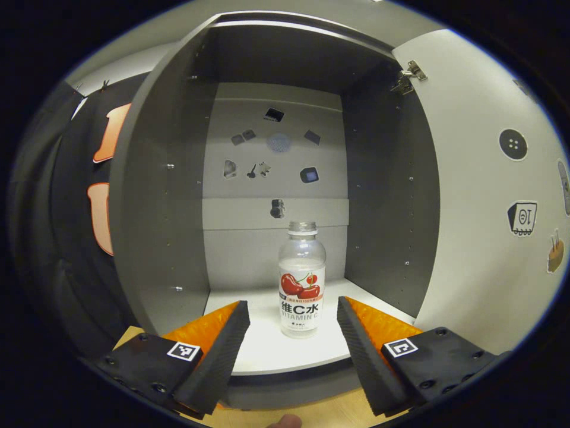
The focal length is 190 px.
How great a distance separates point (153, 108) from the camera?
0.384 feet

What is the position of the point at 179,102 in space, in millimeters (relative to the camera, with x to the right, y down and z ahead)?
(-137, -162, 177)

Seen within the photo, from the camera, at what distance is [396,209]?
0.313 metres

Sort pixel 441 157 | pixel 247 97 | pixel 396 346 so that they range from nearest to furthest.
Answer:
1. pixel 396 346
2. pixel 441 157
3. pixel 247 97

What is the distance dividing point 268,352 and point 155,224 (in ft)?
0.785

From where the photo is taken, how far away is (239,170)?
435mm

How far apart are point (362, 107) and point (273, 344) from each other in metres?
0.593

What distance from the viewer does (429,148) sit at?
0.727 feet

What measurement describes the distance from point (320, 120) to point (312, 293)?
49.1cm

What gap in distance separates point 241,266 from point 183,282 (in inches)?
8.38

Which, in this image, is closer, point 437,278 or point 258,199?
point 437,278

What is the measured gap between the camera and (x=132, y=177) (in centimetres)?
11.3

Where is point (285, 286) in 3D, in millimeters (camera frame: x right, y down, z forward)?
(0, 108, 234)

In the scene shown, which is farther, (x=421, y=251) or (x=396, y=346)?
(x=421, y=251)

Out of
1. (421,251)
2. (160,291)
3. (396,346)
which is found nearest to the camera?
(396,346)

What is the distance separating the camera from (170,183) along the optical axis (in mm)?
204

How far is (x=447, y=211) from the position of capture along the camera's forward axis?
0.644 ft

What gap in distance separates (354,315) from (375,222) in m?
0.312

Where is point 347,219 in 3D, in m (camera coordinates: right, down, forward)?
(0.161, 0.016, 0.482)

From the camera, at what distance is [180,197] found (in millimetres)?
247

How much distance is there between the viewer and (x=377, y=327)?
3.46 inches

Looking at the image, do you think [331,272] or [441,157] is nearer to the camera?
[441,157]

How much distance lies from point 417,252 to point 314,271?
18.4 centimetres
